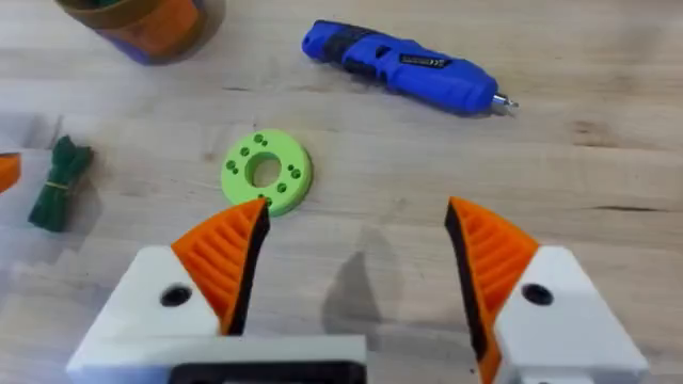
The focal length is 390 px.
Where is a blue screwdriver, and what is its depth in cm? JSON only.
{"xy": [421, 73], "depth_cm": 29.5}
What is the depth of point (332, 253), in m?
0.308
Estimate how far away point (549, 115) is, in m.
0.307
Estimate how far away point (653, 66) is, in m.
0.303
